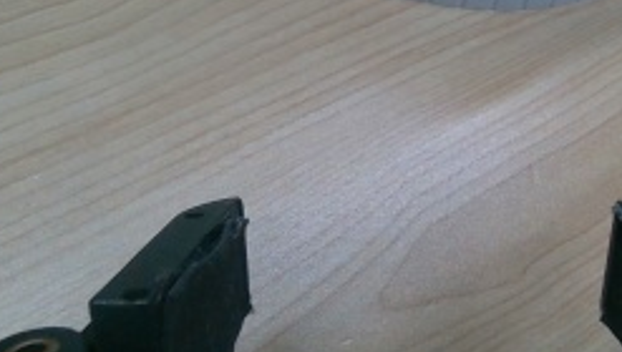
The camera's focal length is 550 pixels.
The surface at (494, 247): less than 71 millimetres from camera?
No
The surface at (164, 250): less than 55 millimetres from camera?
No
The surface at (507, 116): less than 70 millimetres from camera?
No
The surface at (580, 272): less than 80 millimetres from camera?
No
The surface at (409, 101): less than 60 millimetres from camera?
No
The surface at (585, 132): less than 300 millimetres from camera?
Yes
